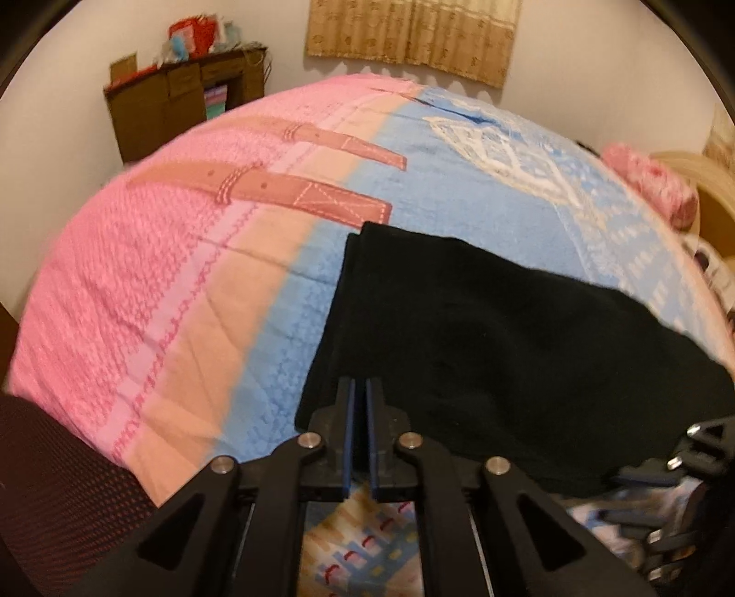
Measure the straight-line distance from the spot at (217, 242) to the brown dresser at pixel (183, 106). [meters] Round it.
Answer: approximately 1.61 m
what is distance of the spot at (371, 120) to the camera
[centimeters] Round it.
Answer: approximately 33 cm
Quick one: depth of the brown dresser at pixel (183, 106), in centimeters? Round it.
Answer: approximately 99 cm
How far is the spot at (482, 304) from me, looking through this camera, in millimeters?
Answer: approximately 153 mm
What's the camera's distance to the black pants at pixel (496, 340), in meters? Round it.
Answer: approximately 0.14 m
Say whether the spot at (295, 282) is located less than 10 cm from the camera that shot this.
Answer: no
